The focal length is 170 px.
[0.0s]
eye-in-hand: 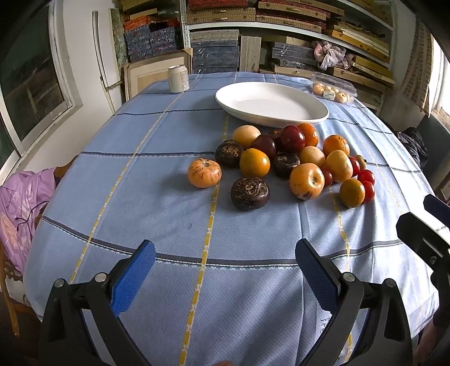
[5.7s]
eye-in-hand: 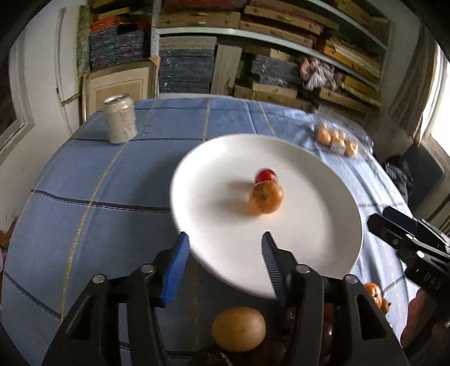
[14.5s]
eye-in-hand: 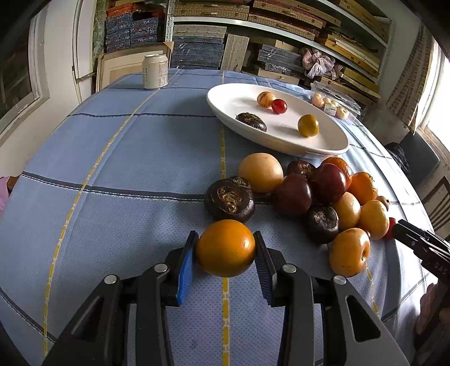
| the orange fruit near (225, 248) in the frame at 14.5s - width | 35 millimeters |
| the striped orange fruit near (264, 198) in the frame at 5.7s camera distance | 185 millimeters |
